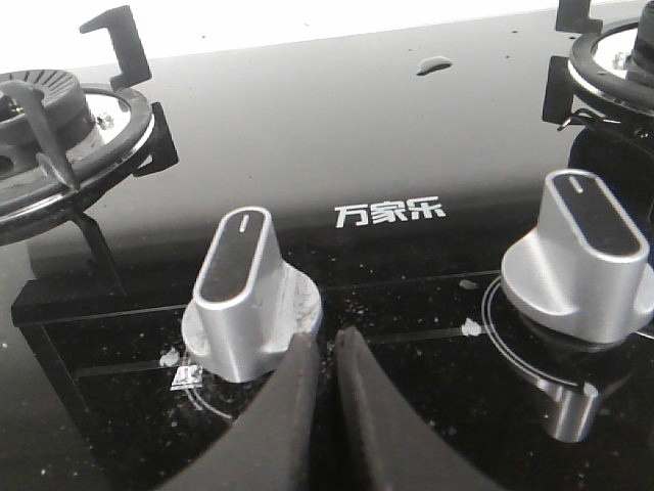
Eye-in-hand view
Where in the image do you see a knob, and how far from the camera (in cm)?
(x=243, y=297), 13 cm

